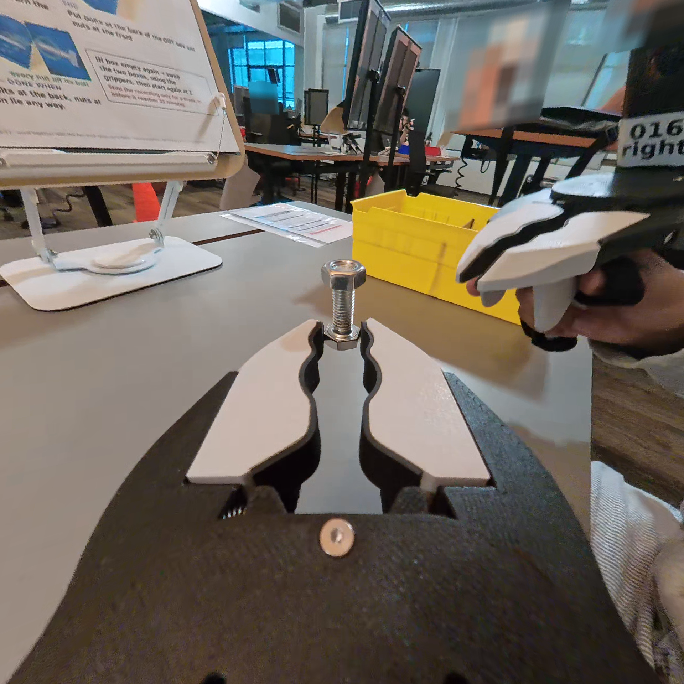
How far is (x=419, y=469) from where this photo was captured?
65mm

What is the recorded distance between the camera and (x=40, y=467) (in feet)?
0.579

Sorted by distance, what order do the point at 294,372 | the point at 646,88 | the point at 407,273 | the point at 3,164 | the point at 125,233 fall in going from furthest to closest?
1. the point at 125,233
2. the point at 407,273
3. the point at 3,164
4. the point at 646,88
5. the point at 294,372

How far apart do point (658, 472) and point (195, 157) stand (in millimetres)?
1717

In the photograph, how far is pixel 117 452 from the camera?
18.9cm

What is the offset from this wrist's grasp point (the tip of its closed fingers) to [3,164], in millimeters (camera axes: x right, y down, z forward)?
(-261, -128, 78)

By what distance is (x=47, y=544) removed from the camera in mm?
147

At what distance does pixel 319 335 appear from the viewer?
122 millimetres

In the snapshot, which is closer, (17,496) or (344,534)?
(344,534)

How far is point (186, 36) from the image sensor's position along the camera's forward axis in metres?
0.332

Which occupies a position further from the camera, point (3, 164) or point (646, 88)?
point (3, 164)

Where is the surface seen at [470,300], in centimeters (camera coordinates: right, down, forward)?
(17.6, -5.7, 39.4)

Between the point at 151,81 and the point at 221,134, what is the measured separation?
0.265 feet

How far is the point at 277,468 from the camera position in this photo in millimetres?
67

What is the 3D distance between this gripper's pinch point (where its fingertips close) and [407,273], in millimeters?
307

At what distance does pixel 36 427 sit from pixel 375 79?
1.266 m

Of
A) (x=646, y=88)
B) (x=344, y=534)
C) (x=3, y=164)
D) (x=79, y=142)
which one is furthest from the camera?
(x=79, y=142)

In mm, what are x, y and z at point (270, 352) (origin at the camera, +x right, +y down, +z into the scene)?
(-26, 4, 103)

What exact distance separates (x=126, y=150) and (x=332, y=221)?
473 mm

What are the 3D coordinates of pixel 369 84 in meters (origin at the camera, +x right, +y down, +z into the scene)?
(0.098, -0.912, 1.018)

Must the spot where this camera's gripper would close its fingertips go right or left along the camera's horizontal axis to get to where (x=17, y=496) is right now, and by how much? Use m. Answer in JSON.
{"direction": "left", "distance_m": 0.182}

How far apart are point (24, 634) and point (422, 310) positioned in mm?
397

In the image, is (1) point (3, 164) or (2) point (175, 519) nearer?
(2) point (175, 519)

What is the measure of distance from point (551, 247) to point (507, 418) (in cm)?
15.9

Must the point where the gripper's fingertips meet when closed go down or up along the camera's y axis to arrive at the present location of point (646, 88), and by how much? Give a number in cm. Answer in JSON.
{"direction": "up", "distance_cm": 13.2}

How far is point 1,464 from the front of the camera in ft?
0.576

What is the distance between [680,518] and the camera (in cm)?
28.1
